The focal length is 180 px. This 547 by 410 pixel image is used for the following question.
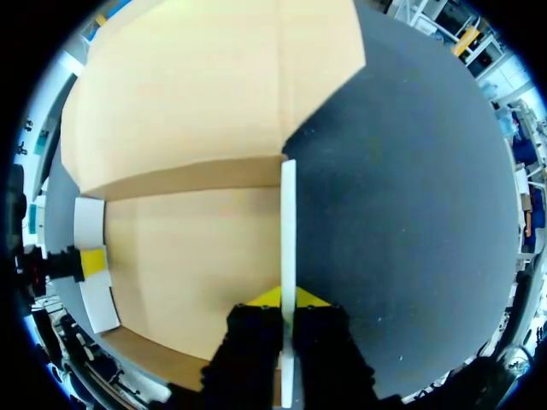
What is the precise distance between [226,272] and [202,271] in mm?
17

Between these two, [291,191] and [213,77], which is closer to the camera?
[291,191]

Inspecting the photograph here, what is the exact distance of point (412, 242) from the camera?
108 millimetres

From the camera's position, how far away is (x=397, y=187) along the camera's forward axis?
11.1 centimetres

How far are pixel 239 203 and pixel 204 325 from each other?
9.1cm

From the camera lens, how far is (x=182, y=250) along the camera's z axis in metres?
0.107

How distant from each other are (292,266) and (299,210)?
42mm

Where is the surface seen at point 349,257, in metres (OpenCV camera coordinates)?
(0.041, 0.025, 0.108)

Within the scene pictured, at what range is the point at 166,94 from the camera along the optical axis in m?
0.117

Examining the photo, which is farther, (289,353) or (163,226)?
(163,226)

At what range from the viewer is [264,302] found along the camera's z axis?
0.262 feet

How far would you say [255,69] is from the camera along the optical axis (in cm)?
11.7

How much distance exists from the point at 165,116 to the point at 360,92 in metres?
0.173

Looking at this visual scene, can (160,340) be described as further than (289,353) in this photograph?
Yes

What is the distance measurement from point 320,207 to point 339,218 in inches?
0.56

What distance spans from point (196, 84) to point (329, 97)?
124 mm

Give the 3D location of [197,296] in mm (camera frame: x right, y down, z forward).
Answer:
(-61, 53, 105)

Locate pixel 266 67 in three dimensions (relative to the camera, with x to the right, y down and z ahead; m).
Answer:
(-0.018, -0.138, 0.118)

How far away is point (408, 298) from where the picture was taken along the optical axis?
106 mm

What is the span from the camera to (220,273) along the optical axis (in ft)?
0.346

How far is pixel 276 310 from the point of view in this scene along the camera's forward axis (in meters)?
0.072
